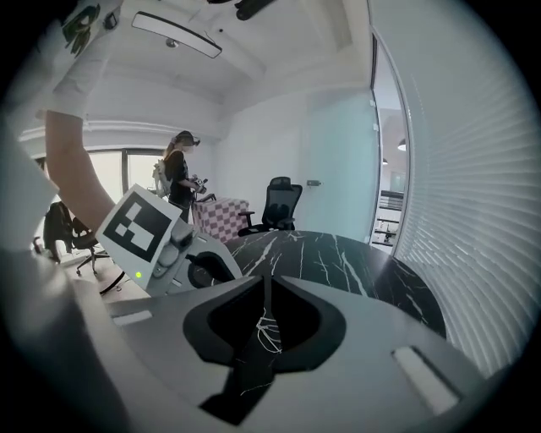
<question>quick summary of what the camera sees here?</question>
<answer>A fisheye view of a bright office with a dark marble-look table, office chairs, a person in a cap standing at the back, and a device with a black-and-white marker held nearby.</answer>
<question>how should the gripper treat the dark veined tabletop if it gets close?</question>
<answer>Approach slowly, avoid scraping the surface.</answer>
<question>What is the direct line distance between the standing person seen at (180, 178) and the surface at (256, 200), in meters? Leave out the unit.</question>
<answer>1.30</answer>
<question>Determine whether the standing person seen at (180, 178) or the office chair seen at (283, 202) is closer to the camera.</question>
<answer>standing person</answer>
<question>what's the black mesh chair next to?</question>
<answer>It's by the dark round table, in front of the wall and door.</answer>
